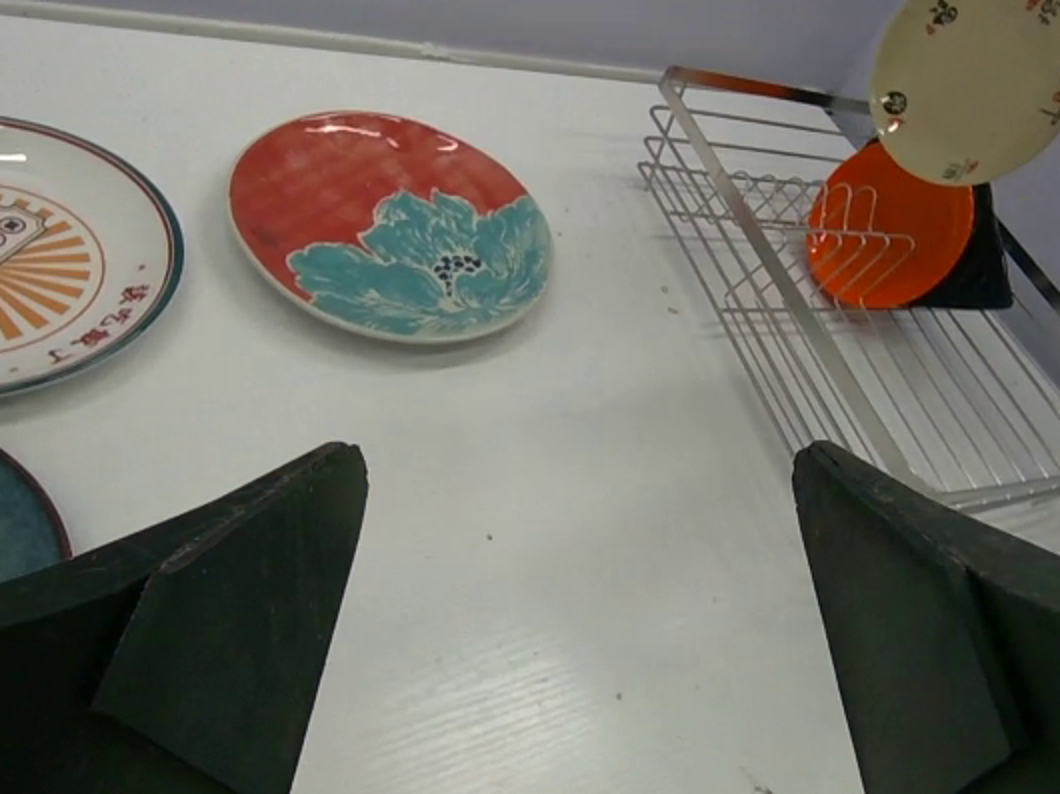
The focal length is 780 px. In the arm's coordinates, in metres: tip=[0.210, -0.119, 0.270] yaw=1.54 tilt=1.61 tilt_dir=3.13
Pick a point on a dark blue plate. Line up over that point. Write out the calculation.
Dark blue plate: pixel (15, 535)
Spot straight below the gripper: (363, 788)
Offset right in the picture ≈ -0.163 m
Offset up in the picture ≈ 0.078 m
Picture right, in the arm's axes = (cos(yaw), sin(yaw)) = (cos(1.54), sin(1.54)) = (0.031, 1.000)
Picture up, in the arm's axes = (-sin(yaw), cos(yaw)) = (-1.000, 0.031)
Move = offset right × picture right + offset up × picture up = -0.163 × (0.031, 1.000) + 0.078 × (-1.000, 0.031) = (-0.083, -0.161) m
Target = tip + move = (0.210, -0.119) + (-0.083, -0.161) = (0.127, -0.280) m
Length of the move = √((-0.083)² + (-0.161)²) = 0.181 m
Lined up to begin with (within 0.02 m)? 0.181 ≥ 0.02, so no
